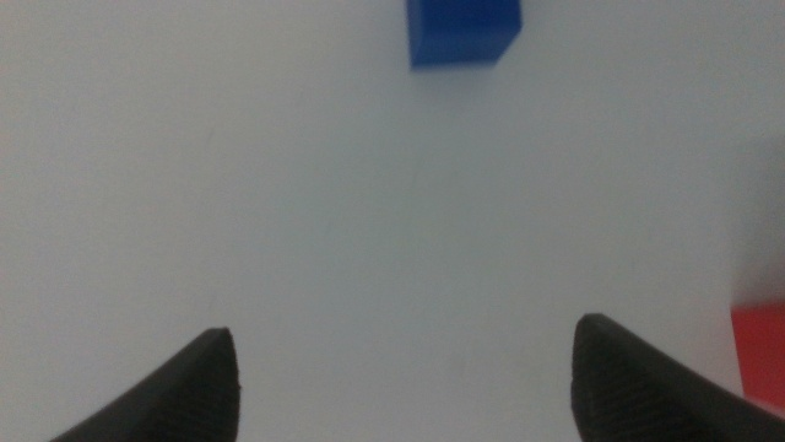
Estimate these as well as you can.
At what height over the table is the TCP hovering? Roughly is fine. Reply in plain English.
The drop is 0.20m.

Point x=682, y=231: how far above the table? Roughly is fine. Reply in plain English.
Its height is 0.00m.

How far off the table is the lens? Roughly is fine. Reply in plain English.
The camera is at 0.32m.

